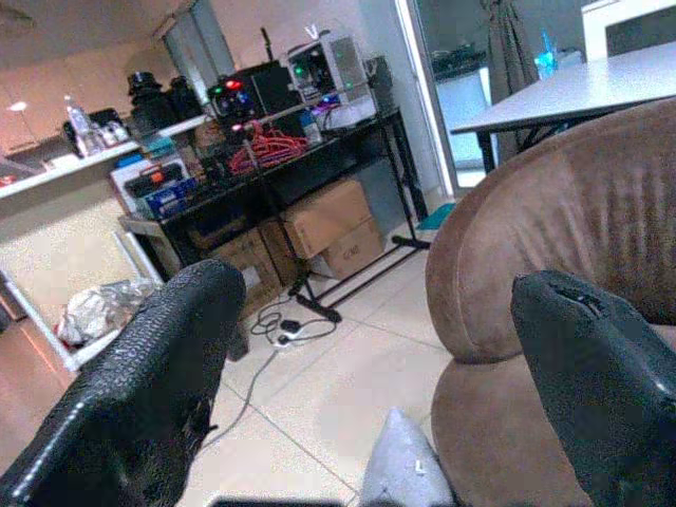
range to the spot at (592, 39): 142.0 cm
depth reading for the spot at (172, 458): 6.9 cm
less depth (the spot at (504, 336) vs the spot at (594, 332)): The spot at (594, 332)
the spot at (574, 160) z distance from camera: 81.1 cm
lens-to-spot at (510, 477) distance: 60.1 cm
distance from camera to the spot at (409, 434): 76.3 cm
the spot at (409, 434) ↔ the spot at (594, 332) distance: 76.2 cm
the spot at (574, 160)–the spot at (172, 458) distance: 90.2 cm
